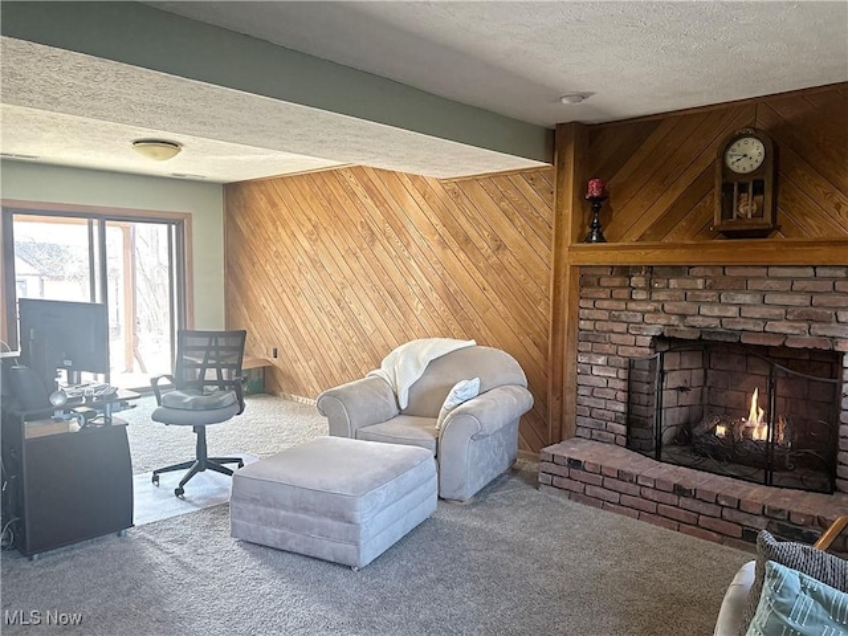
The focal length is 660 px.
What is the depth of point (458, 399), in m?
4.016
